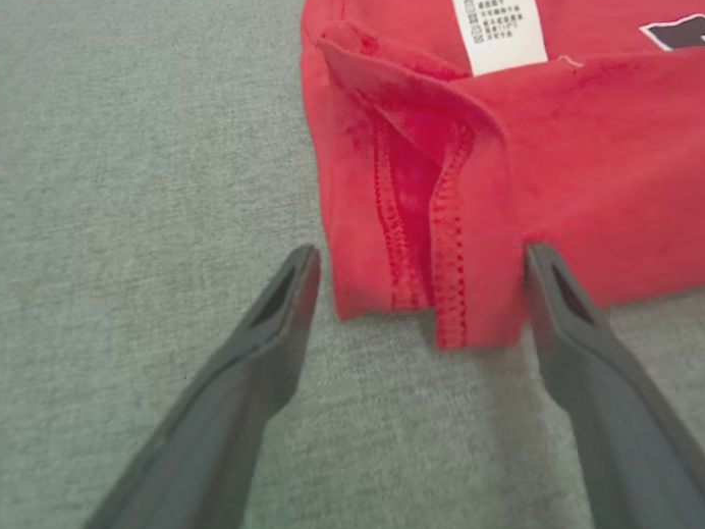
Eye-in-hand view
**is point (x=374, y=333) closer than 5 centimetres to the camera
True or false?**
False

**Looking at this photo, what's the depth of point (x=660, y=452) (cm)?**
That's 6.1 centimetres.

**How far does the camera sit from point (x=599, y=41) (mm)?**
Approximately 185 millimetres.

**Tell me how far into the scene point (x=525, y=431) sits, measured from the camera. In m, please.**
Roughly 0.108 metres.

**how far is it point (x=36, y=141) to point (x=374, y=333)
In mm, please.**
Straight line: 134 millimetres.

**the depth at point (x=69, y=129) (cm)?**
Roughly 17.6 centimetres.

